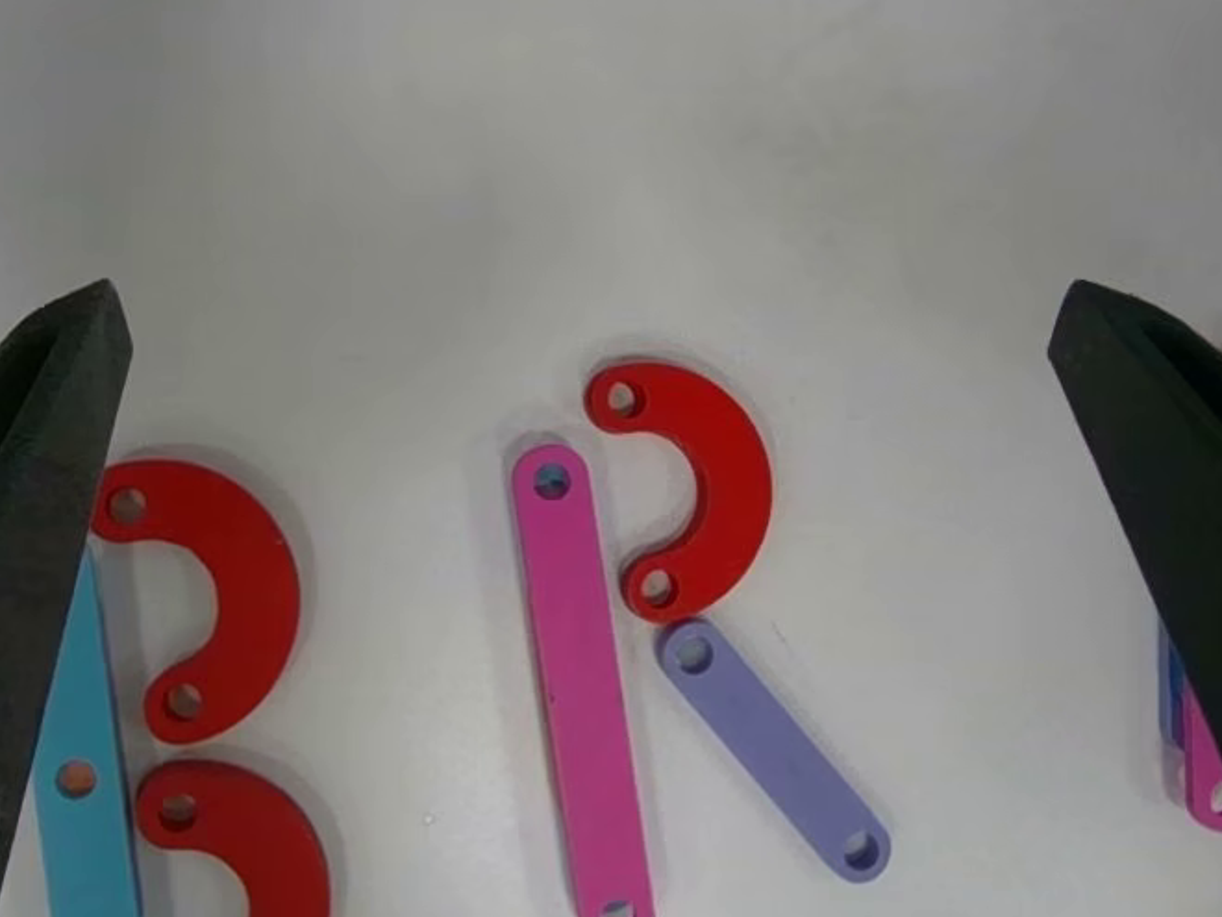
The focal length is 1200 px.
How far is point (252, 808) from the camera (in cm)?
29.5
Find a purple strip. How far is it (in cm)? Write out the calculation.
Position in the image: (778, 749)
Edge pixels: (673, 628), (878, 874)
Span in pixels = √((878 − 673)² + (874 − 628)²) = 320 px
True span ≈ 8.9 cm
Depth = focal length × true span ÷ span in pixels = 1200 × 8.9 ÷ 320 = 33.4 cm
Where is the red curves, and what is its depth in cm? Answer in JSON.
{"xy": [234, 593], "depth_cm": 29.6}
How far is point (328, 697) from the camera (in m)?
0.305
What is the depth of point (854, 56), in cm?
33.4
